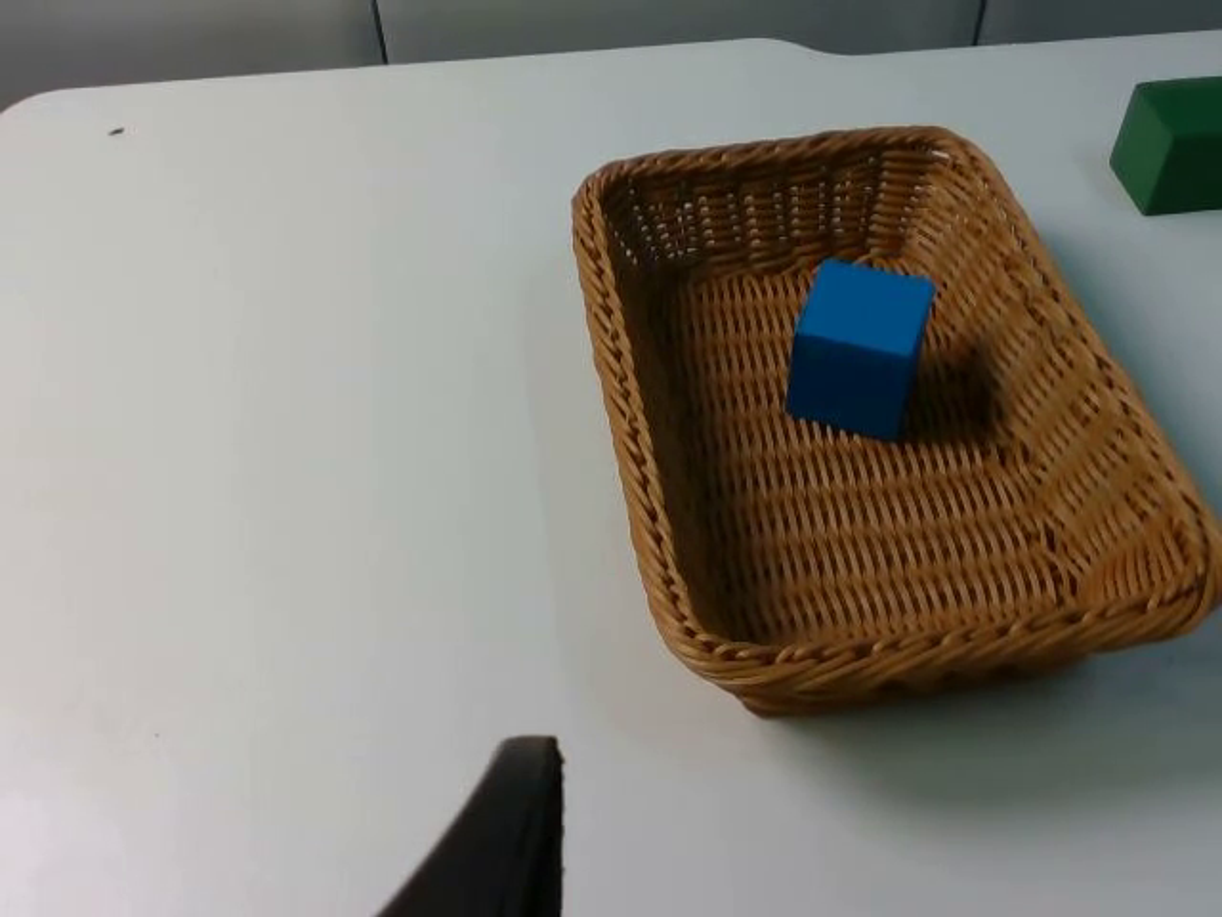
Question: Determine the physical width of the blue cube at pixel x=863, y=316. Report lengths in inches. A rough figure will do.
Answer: about 2 in

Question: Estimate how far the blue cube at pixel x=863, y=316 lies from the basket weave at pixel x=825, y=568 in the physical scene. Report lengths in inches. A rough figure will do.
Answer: about 4 in

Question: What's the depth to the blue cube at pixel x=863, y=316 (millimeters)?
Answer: about 484 mm

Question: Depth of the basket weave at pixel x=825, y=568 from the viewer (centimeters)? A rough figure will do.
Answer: about 47 cm

